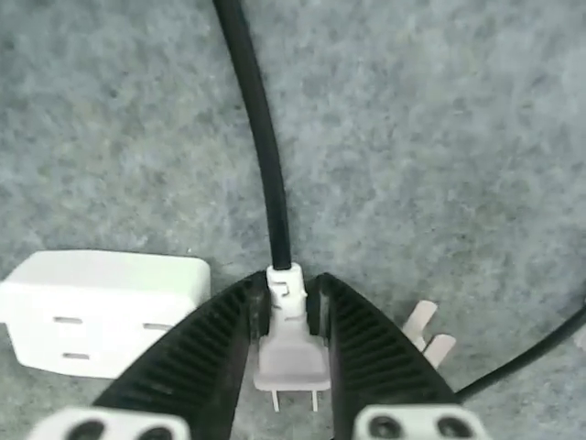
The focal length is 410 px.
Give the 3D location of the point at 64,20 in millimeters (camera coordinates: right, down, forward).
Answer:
(-54, -47, 101)

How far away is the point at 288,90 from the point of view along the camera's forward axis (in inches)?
4.29

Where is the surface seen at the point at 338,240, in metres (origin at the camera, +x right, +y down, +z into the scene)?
(0.015, 0.008, 0.129)

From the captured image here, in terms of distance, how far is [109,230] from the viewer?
126mm

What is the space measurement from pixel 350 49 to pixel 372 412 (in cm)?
8.3

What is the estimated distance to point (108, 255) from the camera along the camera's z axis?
129 mm

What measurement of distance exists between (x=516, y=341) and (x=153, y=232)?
13.1cm

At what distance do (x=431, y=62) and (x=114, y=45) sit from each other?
0.263 feet

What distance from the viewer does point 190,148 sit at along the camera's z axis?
0.381 feet

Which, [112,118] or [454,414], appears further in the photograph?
[112,118]

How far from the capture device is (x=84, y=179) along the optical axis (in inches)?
4.69

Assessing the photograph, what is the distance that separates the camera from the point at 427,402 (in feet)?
0.27

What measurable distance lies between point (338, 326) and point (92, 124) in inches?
3.32

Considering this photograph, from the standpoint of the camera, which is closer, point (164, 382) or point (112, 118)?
point (164, 382)

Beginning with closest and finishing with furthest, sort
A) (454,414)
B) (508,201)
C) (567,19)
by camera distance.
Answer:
(454,414) → (567,19) → (508,201)

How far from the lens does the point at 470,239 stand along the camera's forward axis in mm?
131

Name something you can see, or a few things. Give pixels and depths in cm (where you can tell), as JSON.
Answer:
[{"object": "thick black cord", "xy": [256, 138]}, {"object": "white outlet block", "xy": [102, 311], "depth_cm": 12.2}, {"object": "white two-prong plug", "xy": [290, 353], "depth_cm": 12.5}]

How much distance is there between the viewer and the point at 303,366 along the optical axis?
0.411 feet
